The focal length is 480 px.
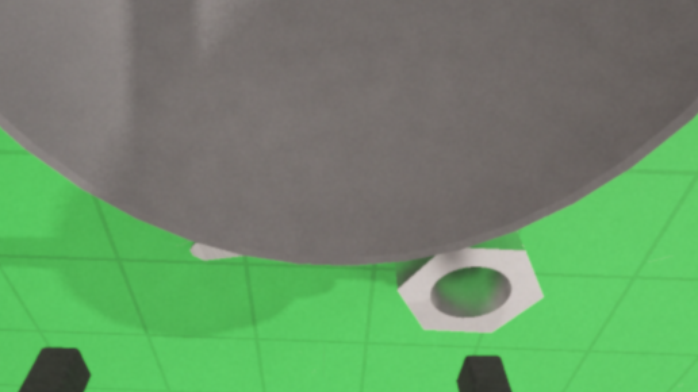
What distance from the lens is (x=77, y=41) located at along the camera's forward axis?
0.336 feet

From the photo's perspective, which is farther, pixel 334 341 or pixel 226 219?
pixel 334 341

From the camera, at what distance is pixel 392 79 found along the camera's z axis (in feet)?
0.392

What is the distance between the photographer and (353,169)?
125 mm

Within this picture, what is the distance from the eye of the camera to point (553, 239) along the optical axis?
0.526 ft

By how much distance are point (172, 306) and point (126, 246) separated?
3.4 centimetres

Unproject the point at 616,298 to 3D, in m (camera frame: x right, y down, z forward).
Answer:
(0.098, 0.037, 0.179)

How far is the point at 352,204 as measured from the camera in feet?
0.409

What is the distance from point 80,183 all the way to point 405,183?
0.078m

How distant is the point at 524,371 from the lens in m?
0.211

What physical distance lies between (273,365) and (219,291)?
0.053 meters

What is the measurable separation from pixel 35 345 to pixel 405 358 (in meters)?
0.160

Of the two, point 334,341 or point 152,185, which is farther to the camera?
point 334,341

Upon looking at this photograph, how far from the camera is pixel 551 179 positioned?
0.364ft

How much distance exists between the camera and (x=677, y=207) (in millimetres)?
151

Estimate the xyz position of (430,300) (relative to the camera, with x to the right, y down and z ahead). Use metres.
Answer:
(0.025, 0.032, 0.149)
